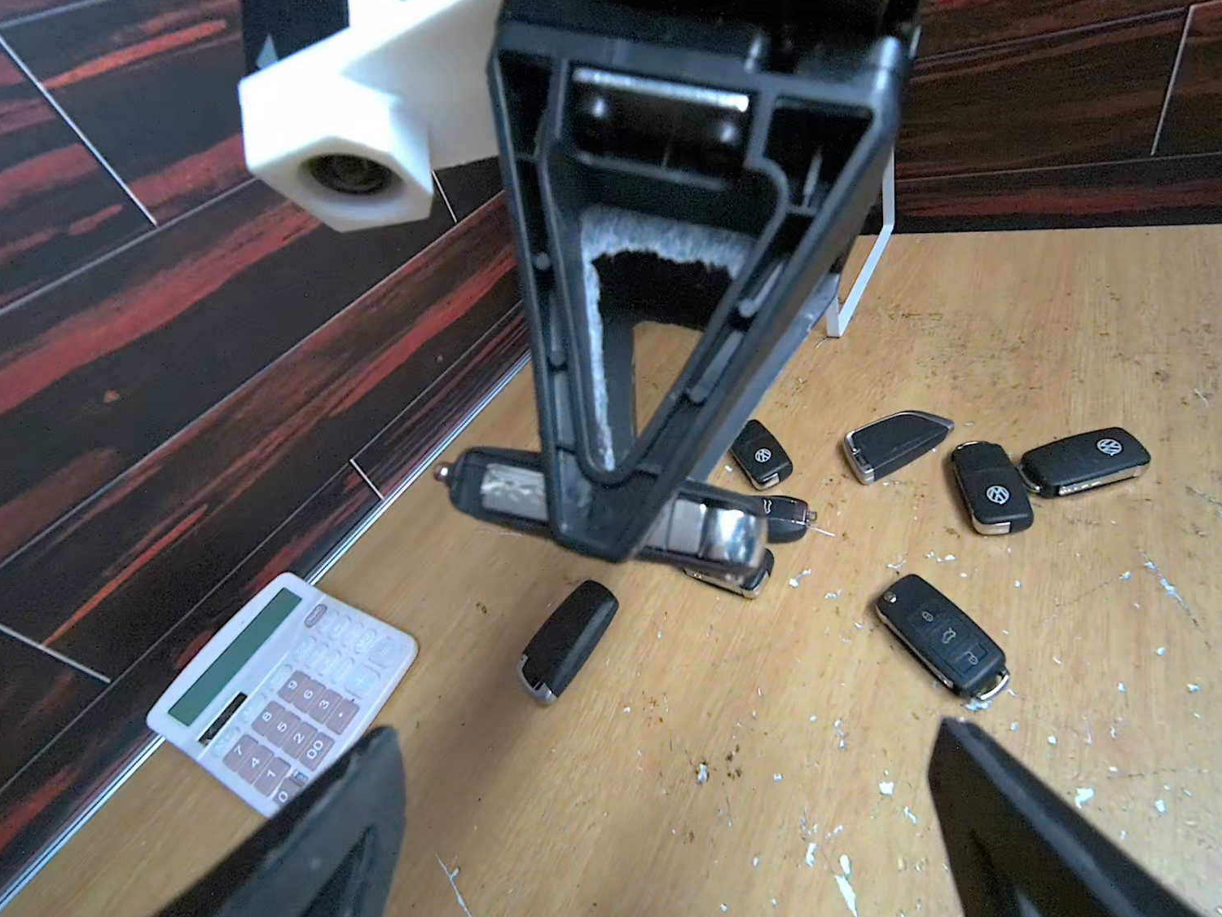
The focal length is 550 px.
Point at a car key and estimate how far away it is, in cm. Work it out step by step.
Location: (938, 632)
Endpoints: (921, 662), (966, 616)
Apparent size = sqrt((966 - 921)^2 + (662 - 616)^2) = 64 px
Physical size: about 3.4 cm
Distance = focal length * physical size / apparent size = 550 * 3.4 / 64 = 29.2 cm
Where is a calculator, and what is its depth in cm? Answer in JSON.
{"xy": [292, 680], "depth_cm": 38.3}
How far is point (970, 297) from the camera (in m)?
0.503
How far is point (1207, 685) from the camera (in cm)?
25.7
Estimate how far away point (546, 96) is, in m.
0.093
